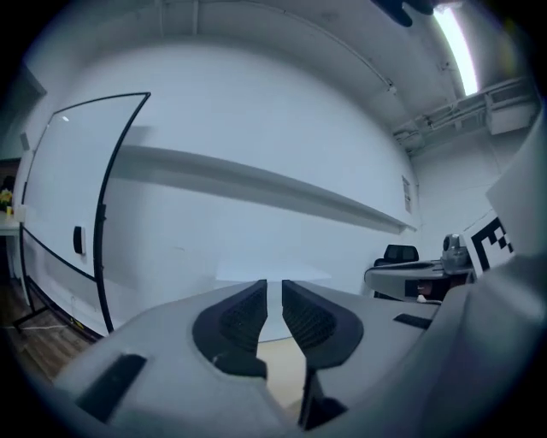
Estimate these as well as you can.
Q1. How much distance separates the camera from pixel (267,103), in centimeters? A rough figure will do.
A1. 69 centimeters

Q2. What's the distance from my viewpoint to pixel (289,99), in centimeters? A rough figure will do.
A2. 76 centimeters

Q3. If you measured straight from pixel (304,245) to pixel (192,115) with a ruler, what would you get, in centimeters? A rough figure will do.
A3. 108 centimeters

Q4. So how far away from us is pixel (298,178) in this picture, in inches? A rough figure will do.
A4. 29 inches

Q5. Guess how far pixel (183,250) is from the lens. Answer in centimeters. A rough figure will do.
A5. 63 centimeters

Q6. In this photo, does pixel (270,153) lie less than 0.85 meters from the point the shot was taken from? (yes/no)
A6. yes

